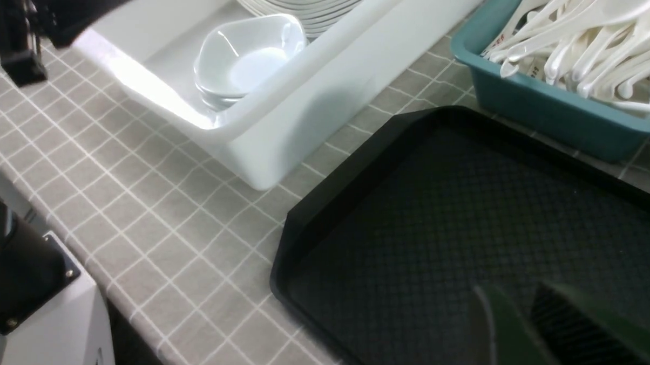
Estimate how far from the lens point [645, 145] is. About 50.3 centimetres
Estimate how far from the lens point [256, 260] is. About 50.0 centimetres
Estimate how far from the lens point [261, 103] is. About 43.5 centimetres
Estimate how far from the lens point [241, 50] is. About 59.3 centimetres
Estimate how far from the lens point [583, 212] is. About 46.6 centimetres
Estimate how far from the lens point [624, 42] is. About 47.5 centimetres
